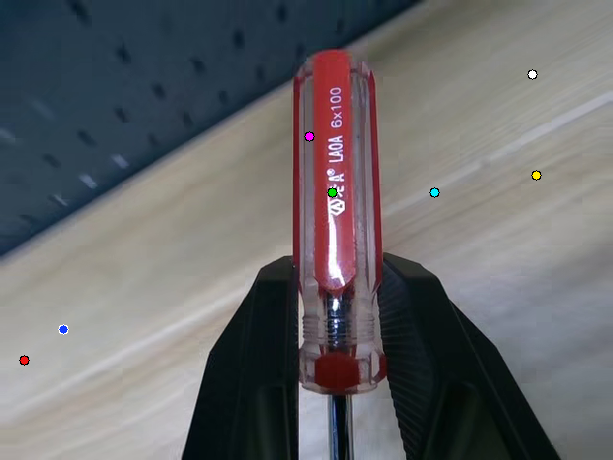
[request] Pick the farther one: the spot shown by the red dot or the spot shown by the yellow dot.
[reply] the spot shown by the red dot
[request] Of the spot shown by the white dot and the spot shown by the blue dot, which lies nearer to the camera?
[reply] the spot shown by the white dot
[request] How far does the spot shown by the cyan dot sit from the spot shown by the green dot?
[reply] 8.3 centimeters
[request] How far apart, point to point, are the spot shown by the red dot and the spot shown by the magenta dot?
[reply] 22.1 centimeters
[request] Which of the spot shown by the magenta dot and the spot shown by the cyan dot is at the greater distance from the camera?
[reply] the spot shown by the cyan dot
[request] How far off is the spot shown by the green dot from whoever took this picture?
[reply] 9.1 centimeters
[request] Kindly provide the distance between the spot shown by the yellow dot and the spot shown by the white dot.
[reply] 4.9 centimeters
